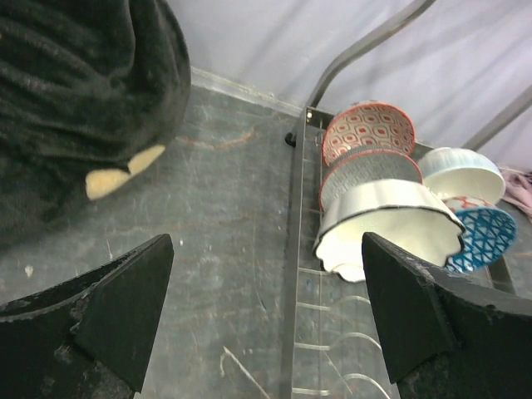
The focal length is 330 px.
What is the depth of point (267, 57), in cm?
47.6
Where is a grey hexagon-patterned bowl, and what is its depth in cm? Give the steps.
Pixel: (366, 164)
Edge pixels: (322, 184), (410, 158)
Apparent span = sqrt((410 - 322)^2 + (184 - 158)^2) = 92 px
True span: about 9.8 cm
Depth = focal length * true span / apparent span = 330 * 9.8 / 92 = 35.2 cm
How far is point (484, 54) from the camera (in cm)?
43.8
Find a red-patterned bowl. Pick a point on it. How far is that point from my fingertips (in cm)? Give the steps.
Where the fingertips would meet: at (265, 240), depth: about 14.9 cm
Red-patterned bowl: at (371, 122), depth: about 44.4 cm
Ahead = object depth - fingertip depth = 44.4 - 14.9 = 29.5 cm
Right of the fingertips: about 14.1 cm
Down from the fingertips: about -12.4 cm
Distance = sqrt(ahead^2 + right^2 + down^2) = sqrt(29.5^2 + 14.1^2 + (-12.4)^2) = 35.0 cm
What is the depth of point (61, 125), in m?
0.26
